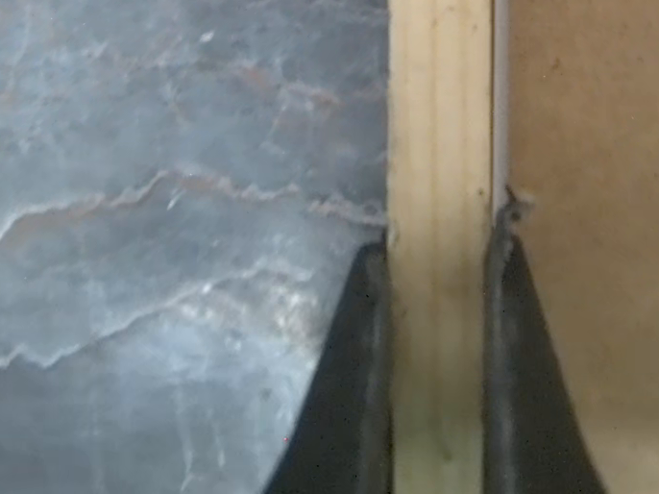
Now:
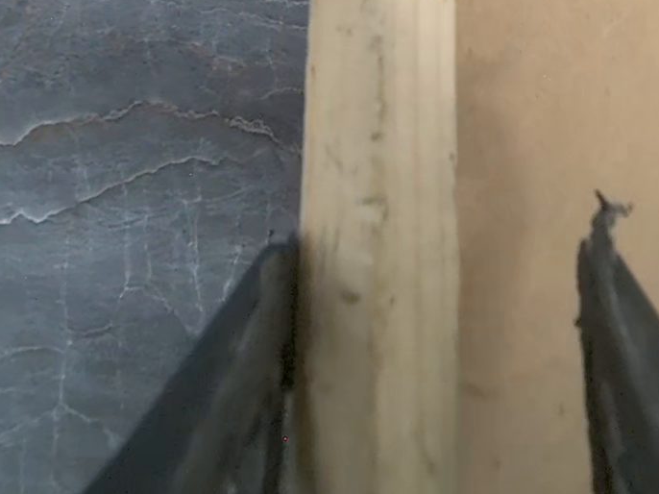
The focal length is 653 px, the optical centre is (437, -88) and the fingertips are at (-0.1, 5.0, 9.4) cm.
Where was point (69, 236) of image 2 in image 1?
[94, 390]
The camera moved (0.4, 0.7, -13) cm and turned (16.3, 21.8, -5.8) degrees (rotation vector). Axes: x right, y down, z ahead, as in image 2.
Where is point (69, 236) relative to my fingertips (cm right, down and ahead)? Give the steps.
Same point in image 1: (94, 390)
Lens distortion: small
With the camera's turn undone = (94, 390) rotated by (-16.3, -21.8, 5.8) degrees = (-757, 1076)
Disparity in y = 1076 - 236 = 840 px
Pixels from centre = 1076 - (-88) = 1164 px
Depth = (focal length × move down - pixels from centre × move ahead) / disparity = (653 × 0.7 - 1164 × (-13)) / 840 = (457.1 - (-15132)) / 840 = 15589.1 / 840 = 18.6 cm
Right of the camera ≈ -10.5 cm
Down from the camera ≈ 8.7 cm
Offset = (right, down, depth) - fingertips = (-10.5, 8.7, 18.6) - (-0.1, 5.0, 9.4) = (-10.4, 3.7, 9.2) cm
Would closing now pinch that exact spot? no
